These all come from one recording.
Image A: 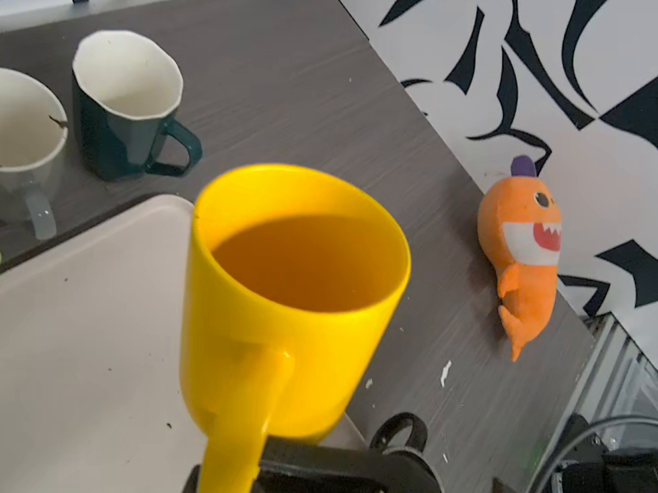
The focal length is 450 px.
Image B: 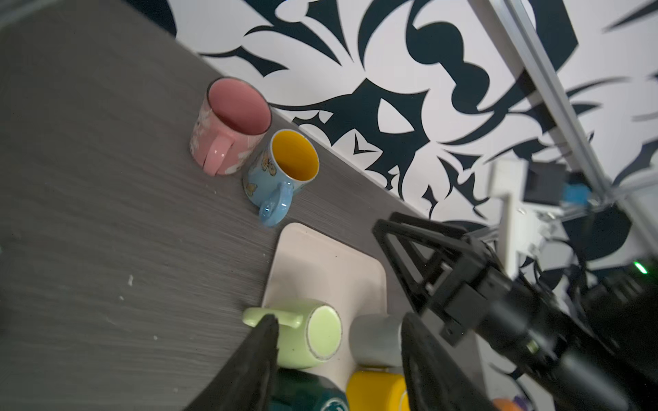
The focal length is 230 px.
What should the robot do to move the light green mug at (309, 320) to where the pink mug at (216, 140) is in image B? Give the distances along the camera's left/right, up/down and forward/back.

left: 0.11 m, up: 0.20 m, forward: 0.00 m

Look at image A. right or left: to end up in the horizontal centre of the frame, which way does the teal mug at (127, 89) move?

right

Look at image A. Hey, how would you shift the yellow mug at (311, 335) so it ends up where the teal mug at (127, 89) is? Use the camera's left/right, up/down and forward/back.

left: 0.15 m, up: 0.17 m, forward: 0.27 m

